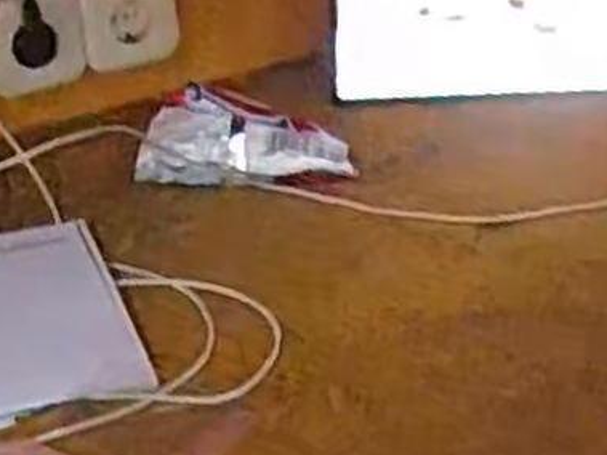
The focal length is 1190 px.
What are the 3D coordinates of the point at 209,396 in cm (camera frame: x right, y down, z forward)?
(-5.4, 9.7, 67.7)

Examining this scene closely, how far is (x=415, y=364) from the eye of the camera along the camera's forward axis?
705mm

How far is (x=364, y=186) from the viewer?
94.8 centimetres

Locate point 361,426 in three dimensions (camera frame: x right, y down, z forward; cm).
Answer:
(3.1, 10.9, 65.5)

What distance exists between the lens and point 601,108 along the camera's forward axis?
39.49 inches

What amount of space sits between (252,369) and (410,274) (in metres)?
0.142

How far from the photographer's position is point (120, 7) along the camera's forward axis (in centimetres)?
97.3

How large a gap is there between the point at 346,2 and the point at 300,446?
471 millimetres

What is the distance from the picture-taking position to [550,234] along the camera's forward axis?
832 mm

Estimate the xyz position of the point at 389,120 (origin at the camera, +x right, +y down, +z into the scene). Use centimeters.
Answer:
(7.1, -8.9, 100.9)

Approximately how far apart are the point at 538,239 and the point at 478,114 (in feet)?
0.693

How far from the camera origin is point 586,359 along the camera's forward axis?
70.4 cm

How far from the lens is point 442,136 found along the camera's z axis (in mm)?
992

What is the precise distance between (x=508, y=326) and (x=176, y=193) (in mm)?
290

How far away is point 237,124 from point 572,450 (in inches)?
14.95

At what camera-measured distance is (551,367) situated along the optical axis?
70.0 cm

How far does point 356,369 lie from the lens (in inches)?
27.57

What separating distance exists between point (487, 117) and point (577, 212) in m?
0.175
